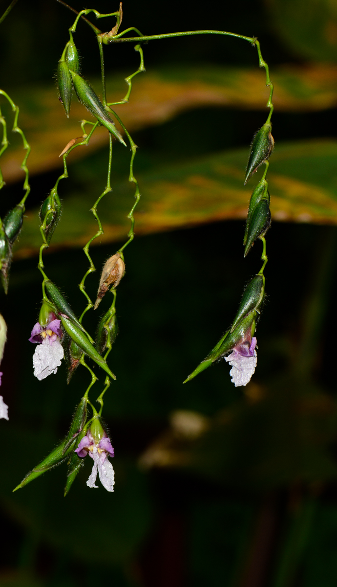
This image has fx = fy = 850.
### Give the 3D distance separating the dried brown seed pod at (110, 276) and the green seed pod at (94, 104).
[a] 59 mm
[b] 40 mm
[c] 87 mm
b

### To pick up the purple and white flower at (47, 347), how wide is it across?
8 mm.

### Please tell me how long the green seed pod at (94, 104) is.
21 mm.

### Length of the dried brown seed pod at (110, 276)?
[a] 14 mm
[b] 25 mm
a

### I'd like the distance from the camera to the purple and white flower at (47, 347).
[a] 88 mm
[b] 192 mm
[c] 423 mm
b

